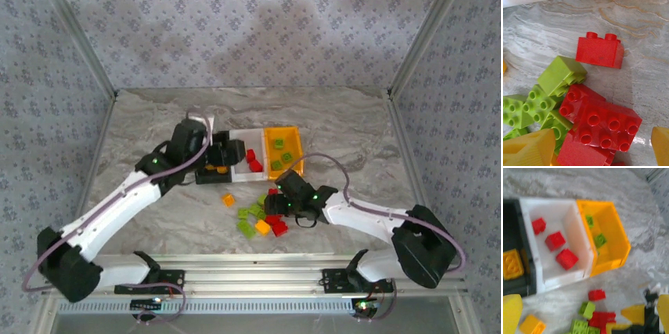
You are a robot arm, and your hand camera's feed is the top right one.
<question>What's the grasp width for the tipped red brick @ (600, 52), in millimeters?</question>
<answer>20 mm</answer>
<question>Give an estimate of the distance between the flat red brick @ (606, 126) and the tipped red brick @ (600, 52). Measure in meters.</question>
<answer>0.055 m</answer>
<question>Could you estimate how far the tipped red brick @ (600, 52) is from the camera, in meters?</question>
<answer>0.099 m</answer>
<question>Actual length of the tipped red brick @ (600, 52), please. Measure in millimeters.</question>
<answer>41 mm</answer>
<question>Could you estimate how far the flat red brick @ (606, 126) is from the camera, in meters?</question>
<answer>0.101 m</answer>
